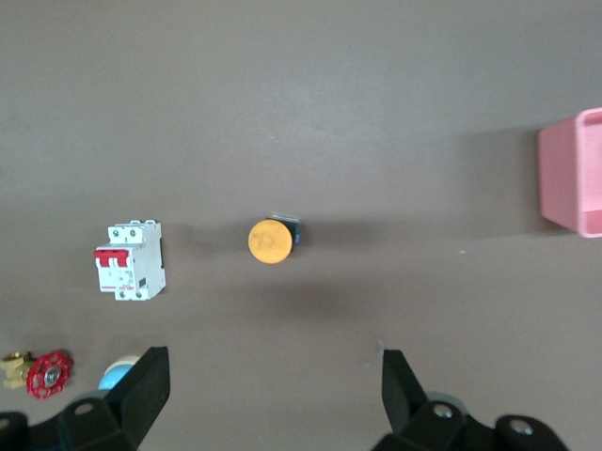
Prompt: Is the yellow button more than 80 millimeters wide from edge to edge?
A: No
B: Yes
Response: A

Prompt: Which is it in the photo: is the pink box @ column 569, row 143 to the left or to the right of the yellow button?
A: right
B: left
Response: A

Prompt: Tell me whether the pink box @ column 569, row 143 needs to go down or up in the image to reach the yellow button.
A: up
B: down
Response: B

